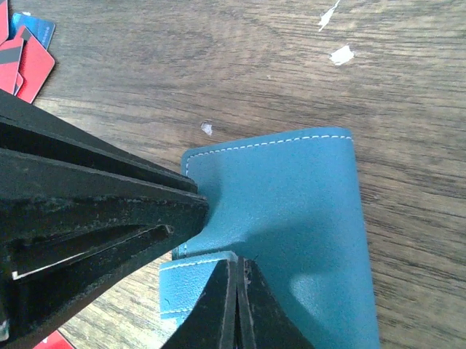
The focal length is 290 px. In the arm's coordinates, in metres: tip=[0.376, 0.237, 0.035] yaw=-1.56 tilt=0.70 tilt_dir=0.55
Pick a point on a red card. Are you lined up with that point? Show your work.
Red card: pixel (36, 65)
Spot straight below the gripper: (257, 266)
Offset right in the picture ≈ -0.154 m
Offset up in the picture ≈ 0.122 m
Picture right, in the arm's axes = (cos(yaw), sin(yaw)) = (cos(-1.56), sin(-1.56)) = (0.011, -1.000)
Picture up, in the arm's axes = (-sin(yaw), cos(yaw)) = (1.000, 0.011)
Move = offset right × picture right + offset up × picture up = -0.154 × (0.011, -1.000) + 0.122 × (1.000, 0.011) = (0.120, 0.155) m
Goal = tip + move = (0.376, 0.237) + (0.120, 0.155) = (0.496, 0.392) m
Length of the move = √(0.120² + 0.155²) = 0.196 m
Lined up (within 0.02 m)? 0.196 ≥ 0.02, so no
